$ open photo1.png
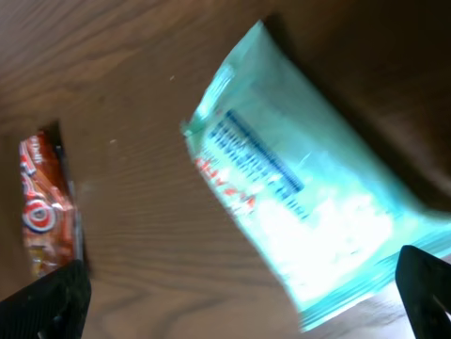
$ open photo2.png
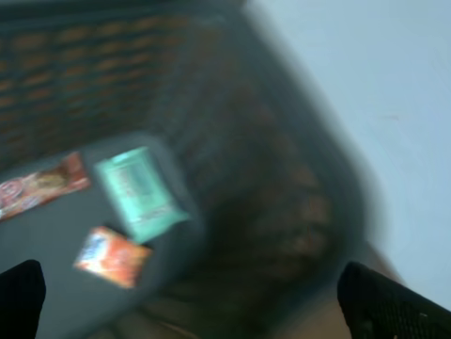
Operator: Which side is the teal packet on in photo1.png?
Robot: right
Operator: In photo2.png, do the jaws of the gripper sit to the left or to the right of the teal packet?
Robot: right
